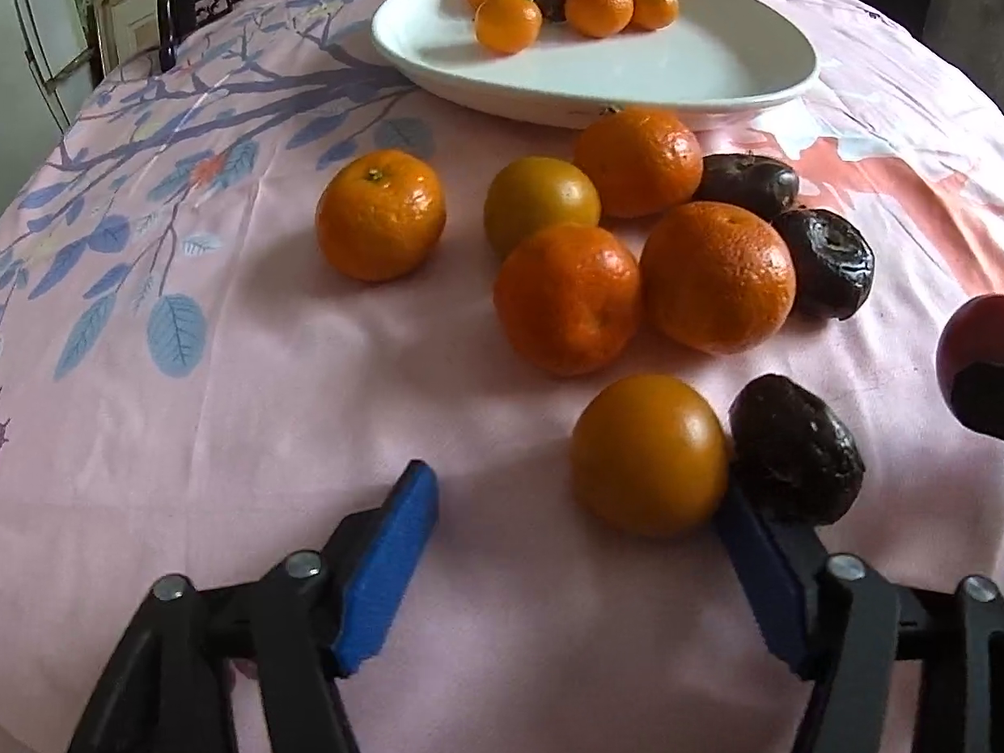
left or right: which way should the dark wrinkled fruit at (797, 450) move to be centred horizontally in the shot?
Left

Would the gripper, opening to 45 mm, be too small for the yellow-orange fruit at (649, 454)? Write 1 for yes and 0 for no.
0

